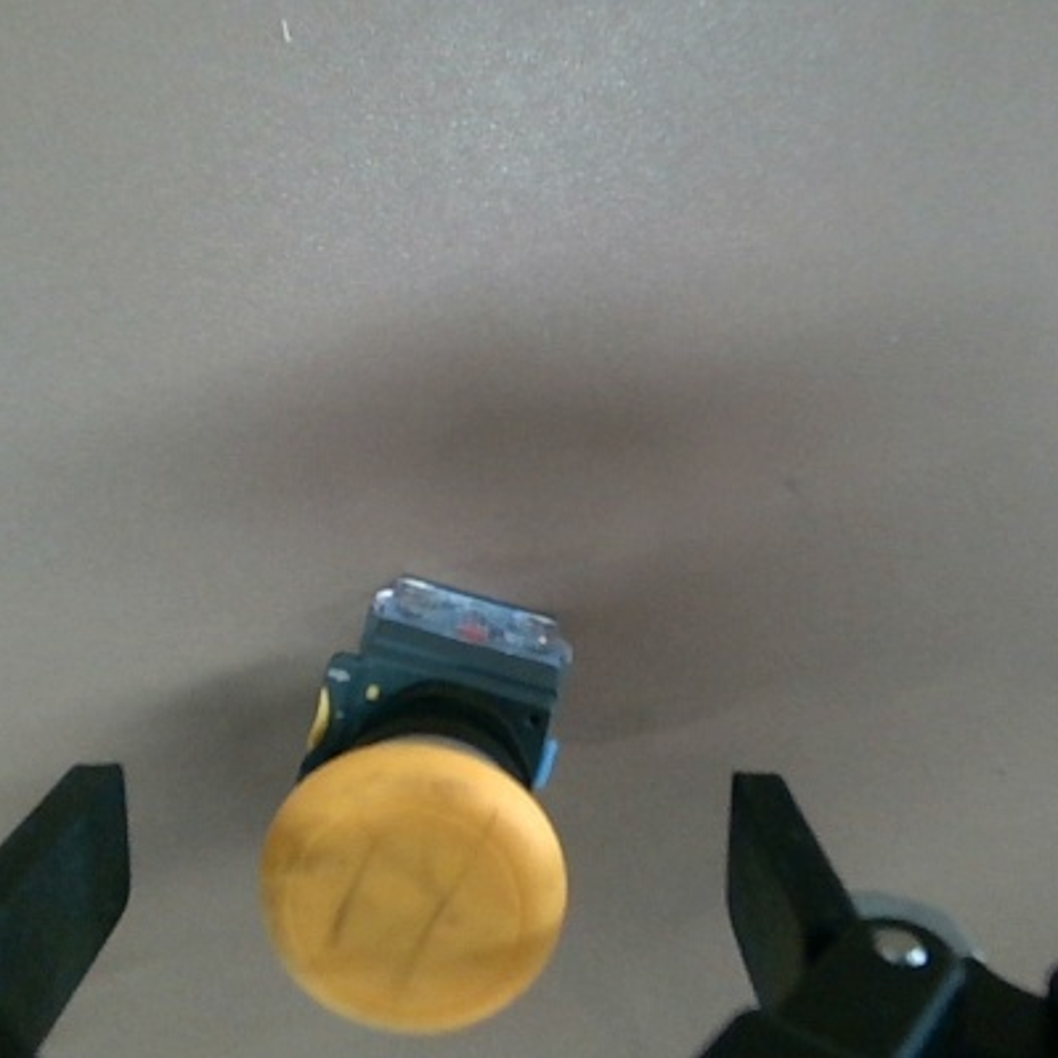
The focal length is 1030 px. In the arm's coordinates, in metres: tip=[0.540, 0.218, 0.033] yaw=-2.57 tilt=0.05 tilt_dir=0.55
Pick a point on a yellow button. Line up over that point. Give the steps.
Yellow button: pixel (412, 865)
Where the gripper would land: (437, 799)
Error right in the picture ≈ 0.000 m
Error up in the picture ≈ 0.009 m (as if seen from straight overhead; perspective puts the point's pixel below the landing spot)
Picture right, in the arm's axes = (cos(yaw), sin(yaw)) = (cos(-2.57), sin(-2.57)) = (-0.841, -0.541)
Picture up, in the arm's axes = (-sin(yaw), cos(yaw)) = (0.541, -0.841)
Move = error right * picture right + error up * picture up = 0.000 * (-0.841, -0.541) + 0.009 * (0.541, -0.841) = (0.005, -0.008) m
Goal = tip + move = (0.540, 0.218) + (0.005, -0.008) = (0.545, 0.210) m
Length of the move = sqrt(0.005^2 + (-0.008)^2) = 0.009 m
Lined up before moving (within 0.02 m)? 0.009 < 0.02, so yes
